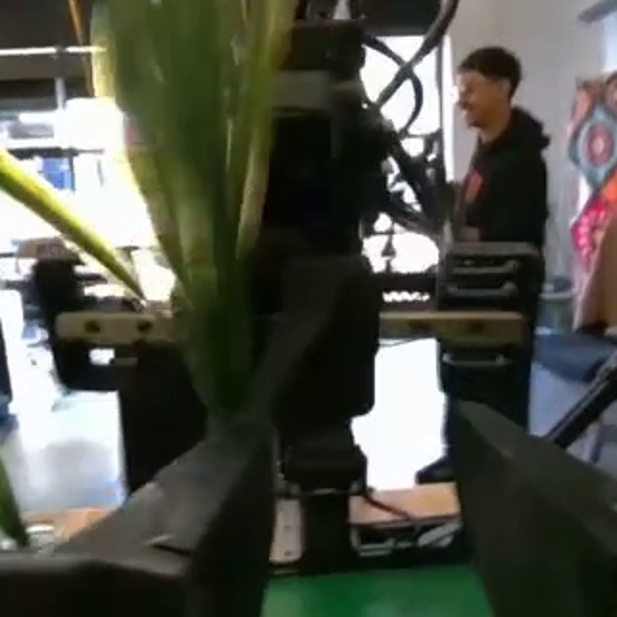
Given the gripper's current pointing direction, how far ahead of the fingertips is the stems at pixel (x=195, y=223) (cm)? 3.6
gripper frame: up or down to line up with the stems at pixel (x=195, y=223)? up
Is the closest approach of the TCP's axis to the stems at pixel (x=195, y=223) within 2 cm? nope
